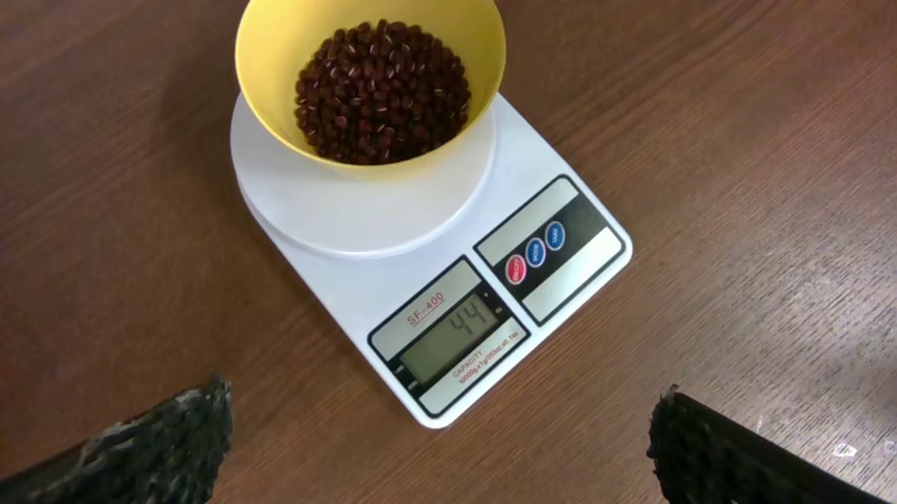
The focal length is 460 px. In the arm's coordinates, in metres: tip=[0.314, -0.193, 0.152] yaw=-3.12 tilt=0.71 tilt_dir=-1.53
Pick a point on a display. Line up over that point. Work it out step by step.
Display: at (459, 329)
Where the gripper would land: (452, 387)
Gap right in the image ≈ 0.004 m
Gap up in the image ≈ 0.029 m
Image right, in the arm's axes = (cos(yaw), sin(yaw)) = (cos(-3.12), sin(-3.12)) = (-1.000, -0.022)
Image up, in the arm's axes = (-sin(yaw), cos(yaw)) = (0.022, -1.000)
Move = gap right · image right + gap up · image up = 0.004 · (-1.000, -0.022) + 0.029 · (0.022, -1.000) = (-0.003, -0.029) m
Target = tip + move = (0.314, -0.193) + (-0.003, -0.029) = (0.311, -0.222) m
Distance to move = √((-0.003)² + (-0.029)²) = 0.029 m
Lined up before the move (within 0.02 m)? 0.029 ≥ 0.02, so no
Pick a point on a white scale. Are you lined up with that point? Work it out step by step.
White scale: at (450, 259)
Where the gripper would land: (452, 387)
Gap right in the image ≈ -0.002 m
Gap up in the image ≈ 0.066 m
Image right, in the arm's axes = (cos(yaw), sin(yaw)) = (cos(-3.12), sin(-3.12)) = (-1.000, -0.022)
Image up, in the arm's axes = (-sin(yaw), cos(yaw)) = (0.022, -1.000)
Move = gap right · image right + gap up · image up = -0.002 · (-1.000, -0.022) + 0.066 · (0.022, -1.000) = (0.003, -0.066) m
Target = tip + move = (0.314, -0.193) + (0.003, -0.066) = (0.317, -0.259) m
Distance to move = √(0.003² + (-0.066)²) = 0.066 m
Lined up (within 0.02 m)? 0.066 ≥ 0.02, so no
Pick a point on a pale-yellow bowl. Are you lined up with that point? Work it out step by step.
Pale-yellow bowl: at (285, 25)
Where the gripper would land: (452, 387)
Gap right in the image ≈ -0.081 m
Gap up in the image ≈ 0.170 m
Image right, in the arm's axes = (cos(yaw), sin(yaw)) = (cos(-3.12), sin(-3.12)) = (-1.000, -0.022)
Image up, in the arm's axes = (-sin(yaw), cos(yaw)) = (0.022, -1.000)
Move = gap right · image right + gap up · image up = -0.081 · (-1.000, -0.022) + 0.170 · (0.022, -1.000) = (0.085, -0.168) m
Target = tip + move = (0.314, -0.193) + (0.085, -0.168) = (0.399, -0.361) m
Distance to move = √(0.085² + (-0.168)²) = 0.188 m
Lined up (within 0.02 m)? 0.188 ≥ 0.02, so no
